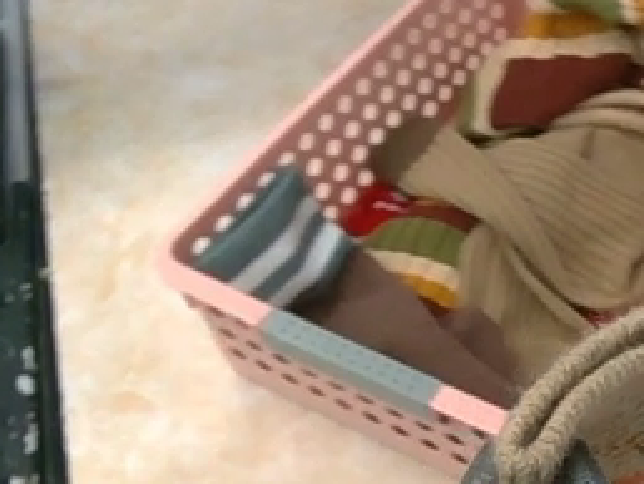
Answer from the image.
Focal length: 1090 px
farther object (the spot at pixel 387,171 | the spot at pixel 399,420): The spot at pixel 387,171.
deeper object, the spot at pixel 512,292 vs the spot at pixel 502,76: The spot at pixel 502,76.
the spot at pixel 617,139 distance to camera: 0.516 meters.
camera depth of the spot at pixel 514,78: 0.551 meters.
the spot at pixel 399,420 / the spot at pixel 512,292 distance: 0.081 meters.
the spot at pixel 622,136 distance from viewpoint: 0.517 meters.
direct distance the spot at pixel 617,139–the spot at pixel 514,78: 0.065 meters.
